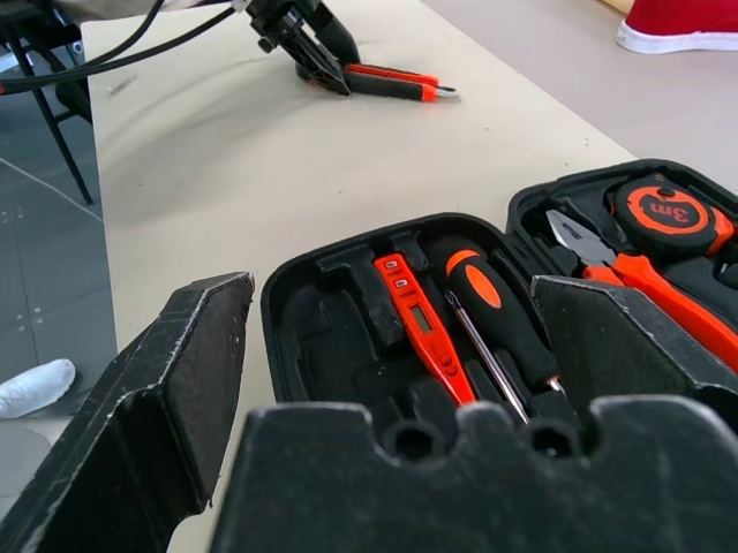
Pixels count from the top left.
Operator: Tell me how wide the black-and-orange screwdriver located at (490, 298) is.
a) 2.5 cm b) 1.2 cm
Robot: a) 2.5 cm
Operator: Based on this photo, what's the distance between the slim orange tester screwdriver located at (421, 327) and the black-and-orange screwdriver located at (490, 298)?
a) 3.9 cm b) 2.3 cm
Robot: a) 3.9 cm
Operator: Do you think the slim orange tester screwdriver located at (421, 327) or the tape measure located at (662, 213) is closer to the camera?
a) the tape measure b) the slim orange tester screwdriver
Robot: b) the slim orange tester screwdriver
